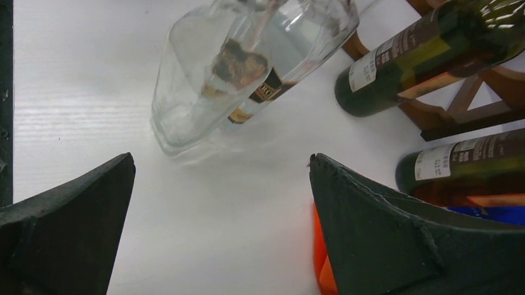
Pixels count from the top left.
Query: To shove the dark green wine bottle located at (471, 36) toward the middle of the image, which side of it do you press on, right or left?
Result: Right.
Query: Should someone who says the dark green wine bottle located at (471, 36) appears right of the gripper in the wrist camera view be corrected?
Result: No.
